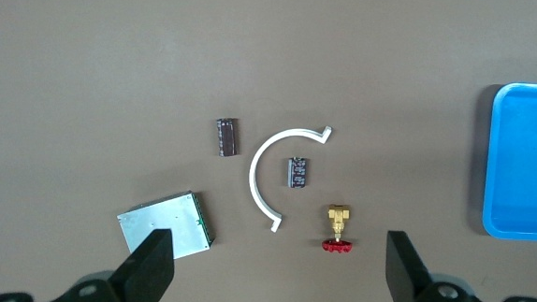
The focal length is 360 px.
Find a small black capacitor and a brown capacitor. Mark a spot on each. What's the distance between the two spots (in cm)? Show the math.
Small black capacitor: at (297, 171), depth ≈ 60.3 cm
Brown capacitor: at (226, 136), depth ≈ 59.9 cm
Offset across the image ≈ 13.1 cm
Depth offset = 60.3 - 59.9 = 0.4 cm
Straight-line distance = √(offset across the image² + depth offset²) = √(13.1² + 0.4²) = 13.1 cm
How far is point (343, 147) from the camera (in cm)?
62.4
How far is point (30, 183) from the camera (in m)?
0.626
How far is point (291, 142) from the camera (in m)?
0.623
